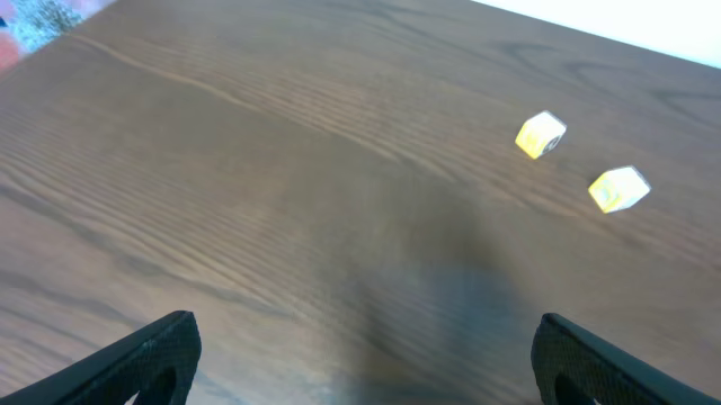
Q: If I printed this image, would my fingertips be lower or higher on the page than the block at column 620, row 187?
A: lower
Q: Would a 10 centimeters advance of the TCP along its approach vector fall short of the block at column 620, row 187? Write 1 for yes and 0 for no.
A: 1
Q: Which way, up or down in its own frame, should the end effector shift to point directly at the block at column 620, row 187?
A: down
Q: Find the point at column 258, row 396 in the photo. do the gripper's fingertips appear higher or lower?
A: higher
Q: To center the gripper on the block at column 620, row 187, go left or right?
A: right
